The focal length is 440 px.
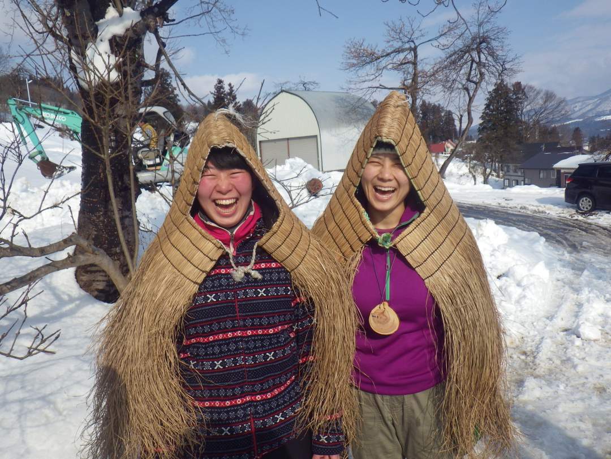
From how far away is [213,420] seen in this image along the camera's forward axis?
5.25 ft

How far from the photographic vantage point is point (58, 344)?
3.53m

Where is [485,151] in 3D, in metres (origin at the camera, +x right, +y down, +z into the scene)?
(11.64, -5.02, 28.52)

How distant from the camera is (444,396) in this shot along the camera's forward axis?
192cm

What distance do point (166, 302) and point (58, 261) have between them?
4.21 ft

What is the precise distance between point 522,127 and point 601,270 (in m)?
34.9

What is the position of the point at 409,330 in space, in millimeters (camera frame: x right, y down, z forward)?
(447, 434, 1899)

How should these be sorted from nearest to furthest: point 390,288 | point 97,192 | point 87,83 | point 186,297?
1. point 186,297
2. point 390,288
3. point 87,83
4. point 97,192

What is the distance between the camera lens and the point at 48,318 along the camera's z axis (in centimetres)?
390

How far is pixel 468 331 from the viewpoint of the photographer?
1903 millimetres

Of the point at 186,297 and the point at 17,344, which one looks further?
the point at 17,344

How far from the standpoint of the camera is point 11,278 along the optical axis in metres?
4.48

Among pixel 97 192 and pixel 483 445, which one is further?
pixel 97 192

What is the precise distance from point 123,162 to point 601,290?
18.3 feet

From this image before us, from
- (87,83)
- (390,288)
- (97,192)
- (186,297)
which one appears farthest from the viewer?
(97,192)

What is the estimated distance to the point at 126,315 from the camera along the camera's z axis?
1652 millimetres

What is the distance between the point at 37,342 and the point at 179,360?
266 cm

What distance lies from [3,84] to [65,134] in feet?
5.87

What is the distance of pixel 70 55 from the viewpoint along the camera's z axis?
8.75 feet

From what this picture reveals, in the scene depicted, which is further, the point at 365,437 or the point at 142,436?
the point at 365,437

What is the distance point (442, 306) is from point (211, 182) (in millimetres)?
1078

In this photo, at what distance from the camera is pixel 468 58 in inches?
600

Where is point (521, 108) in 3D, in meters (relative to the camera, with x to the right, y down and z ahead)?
(18.30, -10.24, 37.44)
